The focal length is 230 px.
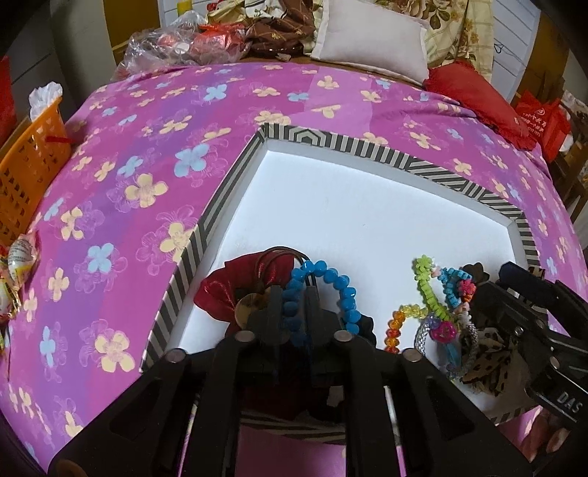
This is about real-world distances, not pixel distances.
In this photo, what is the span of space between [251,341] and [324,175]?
173 mm

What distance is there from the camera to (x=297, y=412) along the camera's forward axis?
0.101 m

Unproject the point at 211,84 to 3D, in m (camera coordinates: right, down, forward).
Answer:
(-0.152, -0.296, 0.338)

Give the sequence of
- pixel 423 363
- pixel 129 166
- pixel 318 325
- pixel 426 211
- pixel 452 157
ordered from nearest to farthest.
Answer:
pixel 423 363
pixel 318 325
pixel 426 211
pixel 129 166
pixel 452 157

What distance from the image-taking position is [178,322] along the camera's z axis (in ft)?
0.416

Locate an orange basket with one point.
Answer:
[26, 161]

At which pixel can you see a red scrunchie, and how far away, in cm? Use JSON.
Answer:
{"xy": [220, 293], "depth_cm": 13.8}

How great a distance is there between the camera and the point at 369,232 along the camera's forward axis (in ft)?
0.594

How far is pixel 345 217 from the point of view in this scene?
0.187 meters

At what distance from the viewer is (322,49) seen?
1.708 feet

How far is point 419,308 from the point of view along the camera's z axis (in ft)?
0.480

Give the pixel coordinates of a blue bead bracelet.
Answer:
[341,290]

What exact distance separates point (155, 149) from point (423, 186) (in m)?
0.320

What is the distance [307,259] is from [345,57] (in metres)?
0.704

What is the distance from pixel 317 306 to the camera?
9.9 cm

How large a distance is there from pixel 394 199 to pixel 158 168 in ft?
0.782

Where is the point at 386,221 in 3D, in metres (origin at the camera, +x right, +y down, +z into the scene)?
(0.085, -0.017, 0.187)

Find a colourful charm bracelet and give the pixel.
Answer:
[429, 293]

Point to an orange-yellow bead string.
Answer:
(397, 323)

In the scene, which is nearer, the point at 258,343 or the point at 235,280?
the point at 258,343

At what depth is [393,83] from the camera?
14.94 inches

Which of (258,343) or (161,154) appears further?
(161,154)
